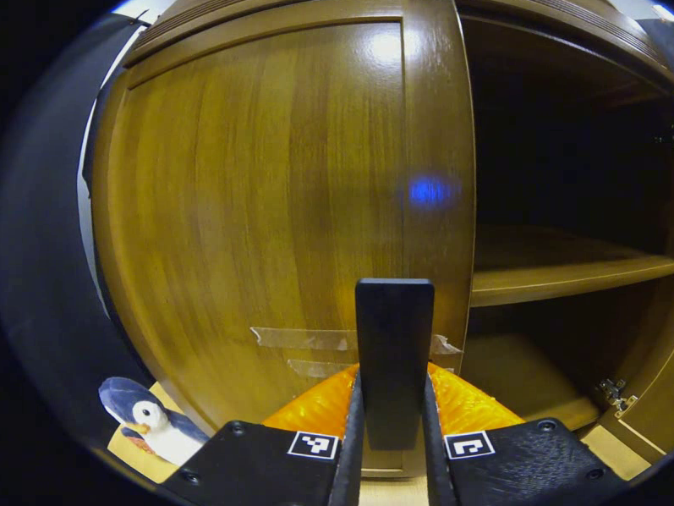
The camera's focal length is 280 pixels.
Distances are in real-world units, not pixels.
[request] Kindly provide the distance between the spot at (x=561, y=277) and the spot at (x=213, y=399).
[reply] about 30.5 cm
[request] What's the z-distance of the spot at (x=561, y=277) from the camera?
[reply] about 14.0 cm
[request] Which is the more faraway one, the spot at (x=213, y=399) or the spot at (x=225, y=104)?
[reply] the spot at (x=213, y=399)
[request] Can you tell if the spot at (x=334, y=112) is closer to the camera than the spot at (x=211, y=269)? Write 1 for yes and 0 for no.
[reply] 1
